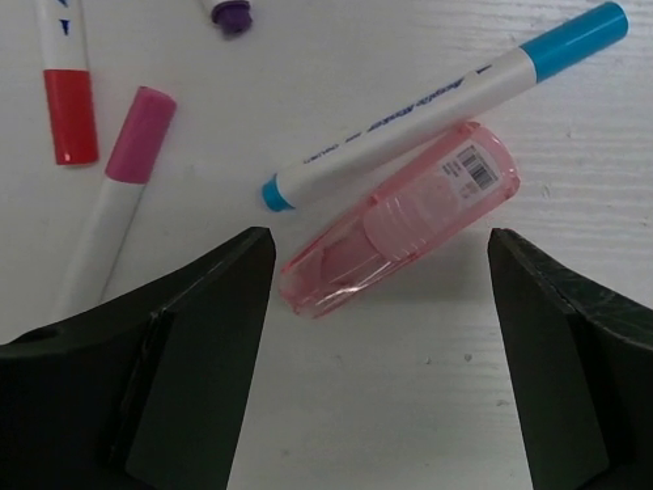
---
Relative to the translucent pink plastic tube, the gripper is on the left.
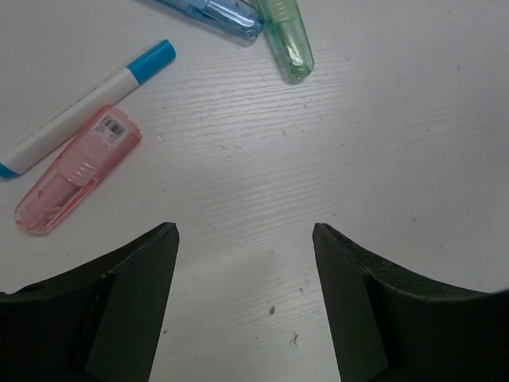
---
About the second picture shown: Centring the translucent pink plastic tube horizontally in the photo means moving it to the right.
